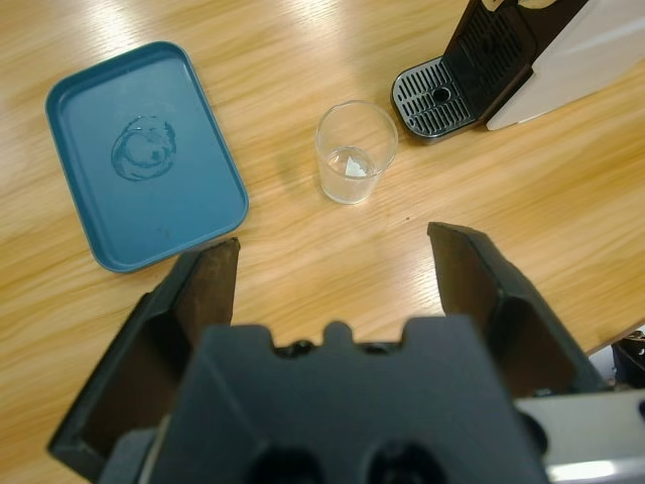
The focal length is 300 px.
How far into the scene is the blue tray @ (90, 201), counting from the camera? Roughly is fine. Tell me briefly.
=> The camera is 328 millimeters from the blue tray @ (90, 201).
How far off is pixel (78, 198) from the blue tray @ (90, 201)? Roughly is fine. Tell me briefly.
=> About 11 millimeters apart.
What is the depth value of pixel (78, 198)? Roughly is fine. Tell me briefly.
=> 323 millimeters from the camera.
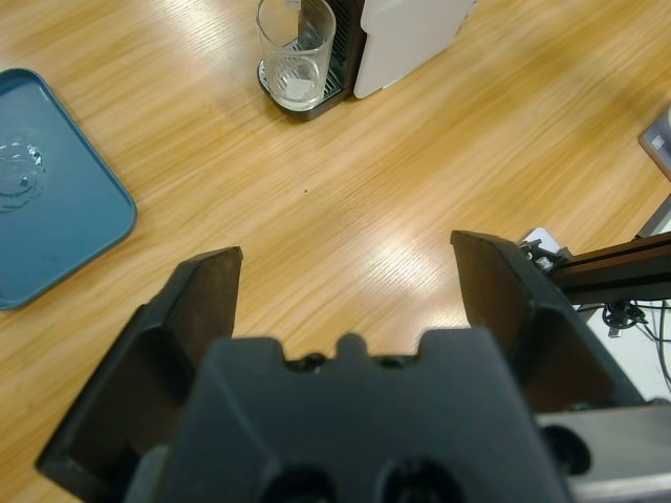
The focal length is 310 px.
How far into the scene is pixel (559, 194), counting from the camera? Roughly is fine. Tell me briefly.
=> The camera is 426 millimeters from pixel (559, 194).
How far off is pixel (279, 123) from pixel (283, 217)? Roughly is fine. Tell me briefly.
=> About 119 millimeters apart.
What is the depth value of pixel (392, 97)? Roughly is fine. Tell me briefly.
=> 408 millimeters from the camera.
